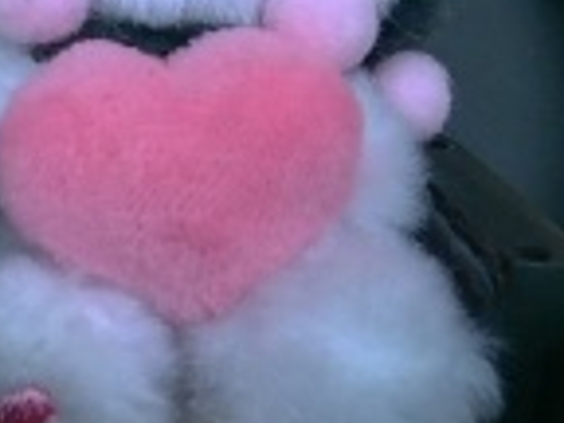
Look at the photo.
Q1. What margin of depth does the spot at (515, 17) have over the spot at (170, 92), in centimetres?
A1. 13.0 centimeters

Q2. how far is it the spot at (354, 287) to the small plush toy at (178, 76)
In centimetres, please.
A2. 2.3 centimeters

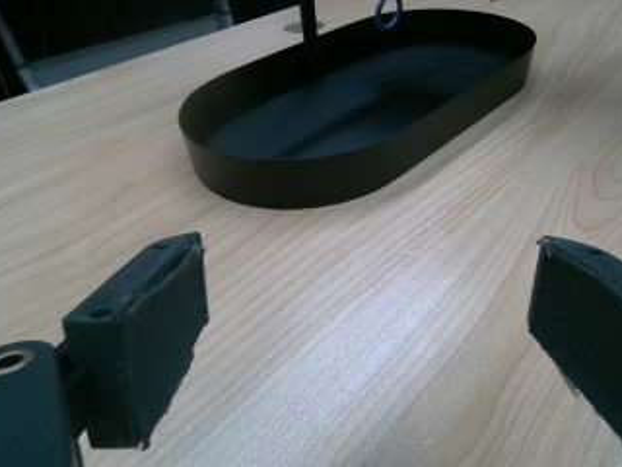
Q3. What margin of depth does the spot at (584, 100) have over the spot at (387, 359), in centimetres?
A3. 13.7 centimeters

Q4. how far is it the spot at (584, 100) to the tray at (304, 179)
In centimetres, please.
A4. 22.3 centimeters

